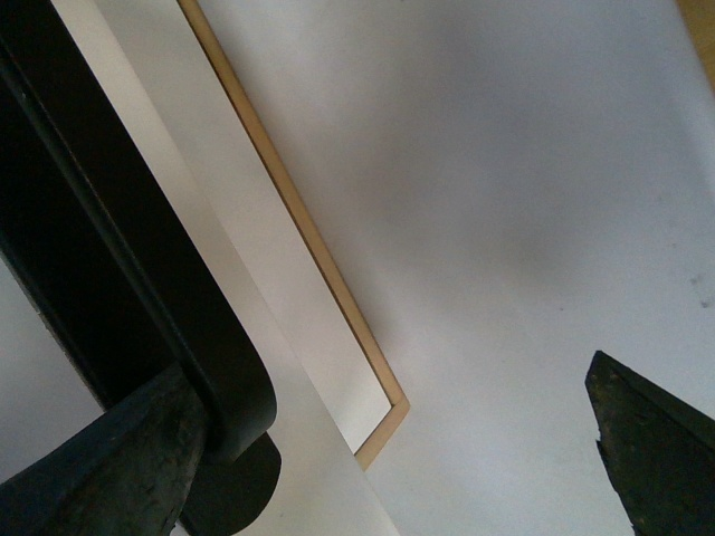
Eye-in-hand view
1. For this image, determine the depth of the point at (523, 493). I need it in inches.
10.5 inches.
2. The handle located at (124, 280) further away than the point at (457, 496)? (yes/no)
No.
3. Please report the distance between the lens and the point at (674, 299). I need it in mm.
177 millimetres.
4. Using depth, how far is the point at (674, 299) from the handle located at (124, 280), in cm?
19.5 centimetres.
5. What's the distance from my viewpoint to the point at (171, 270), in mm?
87 millimetres.
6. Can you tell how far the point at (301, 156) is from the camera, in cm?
25.4 centimetres.
